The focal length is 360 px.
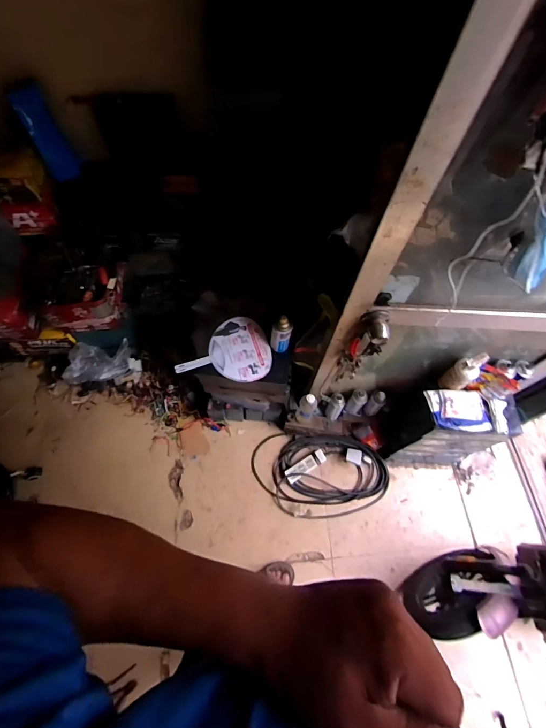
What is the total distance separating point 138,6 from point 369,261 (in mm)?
1012

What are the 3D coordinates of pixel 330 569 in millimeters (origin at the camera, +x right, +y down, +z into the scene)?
(223, 797, 1489)

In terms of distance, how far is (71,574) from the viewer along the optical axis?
0.859 feet

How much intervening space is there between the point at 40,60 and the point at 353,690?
1.660m

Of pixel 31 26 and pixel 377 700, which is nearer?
pixel 377 700

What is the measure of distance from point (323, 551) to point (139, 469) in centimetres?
83.9

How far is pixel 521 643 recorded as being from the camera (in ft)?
4.912

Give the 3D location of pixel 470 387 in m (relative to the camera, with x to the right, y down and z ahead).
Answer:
(0.698, 0.078, 1.278)

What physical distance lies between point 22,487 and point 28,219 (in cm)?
104.5

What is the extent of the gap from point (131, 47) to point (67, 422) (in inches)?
57.86

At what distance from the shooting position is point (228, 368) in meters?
1.225

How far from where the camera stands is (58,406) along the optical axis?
166.8 centimetres

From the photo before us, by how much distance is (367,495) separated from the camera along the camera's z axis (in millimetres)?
1610

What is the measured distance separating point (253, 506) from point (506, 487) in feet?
3.916

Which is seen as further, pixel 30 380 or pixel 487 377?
pixel 30 380

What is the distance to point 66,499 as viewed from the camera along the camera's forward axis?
5.035 ft

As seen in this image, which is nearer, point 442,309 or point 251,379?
point 442,309

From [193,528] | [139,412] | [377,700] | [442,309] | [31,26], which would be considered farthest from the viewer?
[139,412]

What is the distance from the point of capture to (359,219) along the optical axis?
109.9 centimetres

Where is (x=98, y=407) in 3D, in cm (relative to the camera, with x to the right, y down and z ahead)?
(-80.6, 19.5, 168.3)

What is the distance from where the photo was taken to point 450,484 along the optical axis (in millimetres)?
1696

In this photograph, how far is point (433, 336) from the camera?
4.155ft

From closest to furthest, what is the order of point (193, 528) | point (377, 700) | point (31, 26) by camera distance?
1. point (377, 700)
2. point (31, 26)
3. point (193, 528)
